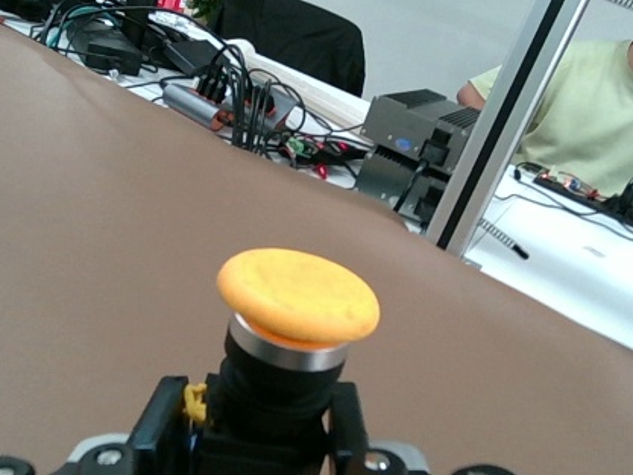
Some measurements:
distance camera point (281, 55) Answer: 1.827 metres
depth of point (532, 196) Answer: 1.034 metres
If you stretched a string from point (532, 196) straight to point (468, 225), how long would it be? Answer: 0.536 metres
between point (474, 340) and point (468, 225) which is further from camera Answer: point (468, 225)
closest to cam between point (163, 219) and point (236, 135)? Answer: point (163, 219)
Depth to point (507, 111), please. Answer: 0.519 metres
